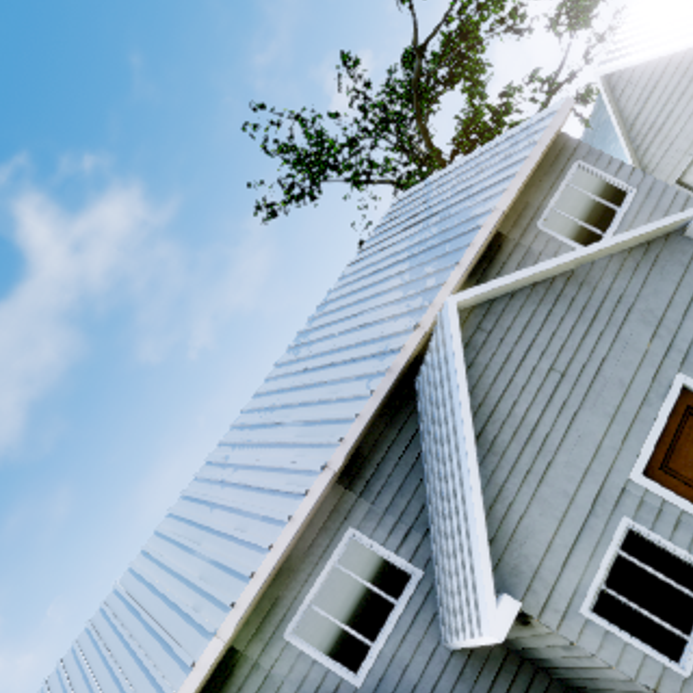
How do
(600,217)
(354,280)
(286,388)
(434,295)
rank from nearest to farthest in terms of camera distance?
(434,295)
(600,217)
(286,388)
(354,280)

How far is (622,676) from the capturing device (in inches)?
305

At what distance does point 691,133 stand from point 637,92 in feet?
6.47

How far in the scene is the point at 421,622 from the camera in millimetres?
10578

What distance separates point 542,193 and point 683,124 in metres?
8.88

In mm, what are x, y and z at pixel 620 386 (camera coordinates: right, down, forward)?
(3677, 555, 9156)

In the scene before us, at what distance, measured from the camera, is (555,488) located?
8.53 m

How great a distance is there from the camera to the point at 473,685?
10213 mm

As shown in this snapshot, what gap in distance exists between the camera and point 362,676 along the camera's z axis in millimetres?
10202

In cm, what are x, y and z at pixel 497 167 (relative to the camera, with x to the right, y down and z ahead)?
(322, -374, 1488)

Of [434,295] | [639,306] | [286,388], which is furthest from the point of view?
[286,388]

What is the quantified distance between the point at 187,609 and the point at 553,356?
7.05 m

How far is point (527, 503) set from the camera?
8.44 metres

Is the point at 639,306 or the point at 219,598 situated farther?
the point at 219,598

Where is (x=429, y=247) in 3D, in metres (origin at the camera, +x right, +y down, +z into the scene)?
(1.76, -2.01, 14.55)

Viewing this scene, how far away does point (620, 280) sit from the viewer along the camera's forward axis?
989 cm

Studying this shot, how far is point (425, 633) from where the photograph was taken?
34.5 ft

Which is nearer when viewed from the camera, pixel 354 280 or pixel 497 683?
pixel 497 683

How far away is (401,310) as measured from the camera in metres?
13.1

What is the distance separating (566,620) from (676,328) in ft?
14.3

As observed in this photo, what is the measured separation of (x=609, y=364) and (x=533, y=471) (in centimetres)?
191

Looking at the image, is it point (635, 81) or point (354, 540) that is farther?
point (635, 81)

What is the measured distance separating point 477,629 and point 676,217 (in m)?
6.45
